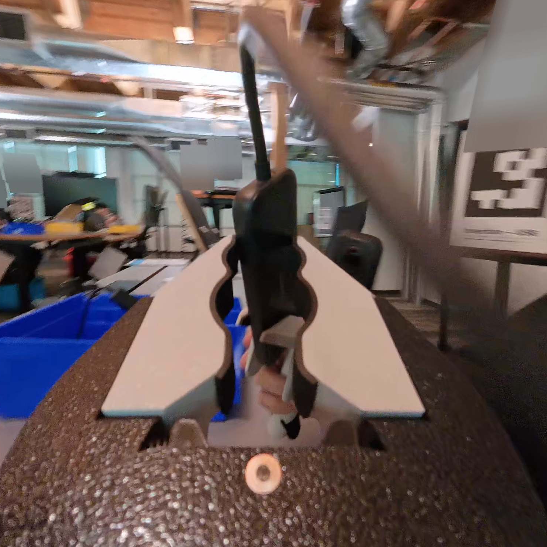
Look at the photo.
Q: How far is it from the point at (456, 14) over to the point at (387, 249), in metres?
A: A straight line from the point at (456, 14) to the point at (387, 249) would be 2.39 m long.
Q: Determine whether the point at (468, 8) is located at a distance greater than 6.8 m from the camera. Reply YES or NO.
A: NO.
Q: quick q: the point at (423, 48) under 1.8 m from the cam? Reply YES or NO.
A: NO.
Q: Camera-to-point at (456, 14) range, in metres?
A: The camera is separated from the point at (456, 14) by 2.93 m.
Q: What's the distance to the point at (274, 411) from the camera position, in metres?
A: The estimated depth of the point at (274, 411) from the camera is 0.25 m.
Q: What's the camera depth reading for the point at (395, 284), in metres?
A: From the lens, the point at (395, 284) is about 4.33 m away.
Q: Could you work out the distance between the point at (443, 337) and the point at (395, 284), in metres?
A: Taking depth into account, the point at (443, 337) and the point at (395, 284) are 3.54 m apart.
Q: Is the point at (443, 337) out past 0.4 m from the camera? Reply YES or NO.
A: YES.
